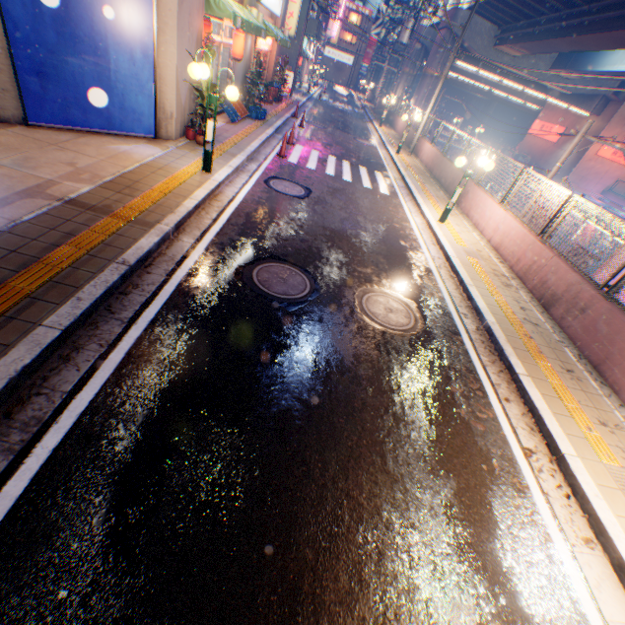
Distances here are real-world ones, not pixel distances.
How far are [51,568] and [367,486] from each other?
8.53ft

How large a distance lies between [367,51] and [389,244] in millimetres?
77462

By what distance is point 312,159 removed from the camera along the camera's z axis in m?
13.1

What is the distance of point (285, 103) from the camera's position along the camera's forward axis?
22022mm

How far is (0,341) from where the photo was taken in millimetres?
3092

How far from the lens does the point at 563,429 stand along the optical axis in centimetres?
447

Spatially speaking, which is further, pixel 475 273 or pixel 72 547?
pixel 475 273

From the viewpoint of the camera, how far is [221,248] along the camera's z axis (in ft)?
19.3

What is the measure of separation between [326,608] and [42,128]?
1012 cm

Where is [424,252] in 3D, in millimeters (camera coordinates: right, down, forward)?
(3084, -1642, 8682)

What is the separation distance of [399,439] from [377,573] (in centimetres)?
141

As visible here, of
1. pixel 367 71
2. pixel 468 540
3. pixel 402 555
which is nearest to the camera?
pixel 402 555

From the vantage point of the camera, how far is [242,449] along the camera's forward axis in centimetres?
318

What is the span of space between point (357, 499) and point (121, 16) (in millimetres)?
9968

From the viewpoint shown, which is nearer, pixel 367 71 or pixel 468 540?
pixel 468 540

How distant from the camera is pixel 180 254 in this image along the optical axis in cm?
536

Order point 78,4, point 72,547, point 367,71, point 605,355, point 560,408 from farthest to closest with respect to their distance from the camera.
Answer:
point 367,71, point 78,4, point 605,355, point 560,408, point 72,547

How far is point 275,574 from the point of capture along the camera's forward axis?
8.21 ft

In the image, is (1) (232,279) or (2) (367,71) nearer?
(1) (232,279)

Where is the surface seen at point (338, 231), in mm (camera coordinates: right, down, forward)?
(673, -2088, 8106)

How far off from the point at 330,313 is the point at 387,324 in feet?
3.51

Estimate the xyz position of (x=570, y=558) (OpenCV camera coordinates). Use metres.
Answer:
(2.70, 2.58, 3.29)

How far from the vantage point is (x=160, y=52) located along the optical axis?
767 centimetres
